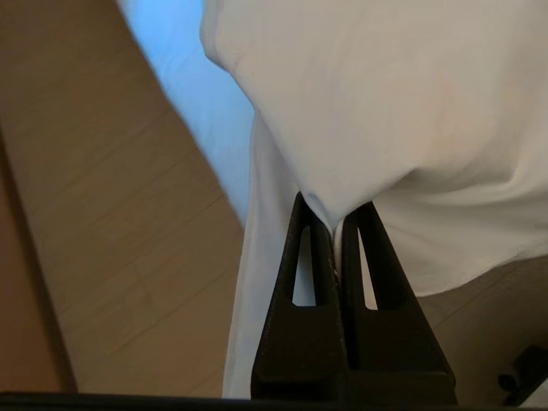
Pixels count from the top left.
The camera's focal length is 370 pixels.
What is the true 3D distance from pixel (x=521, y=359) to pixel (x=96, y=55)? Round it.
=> 173 centimeters
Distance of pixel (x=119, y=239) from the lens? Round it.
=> 117 centimeters
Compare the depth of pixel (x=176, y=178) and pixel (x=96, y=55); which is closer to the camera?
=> Pixel (x=176, y=178)
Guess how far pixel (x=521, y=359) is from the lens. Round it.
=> 70 centimeters
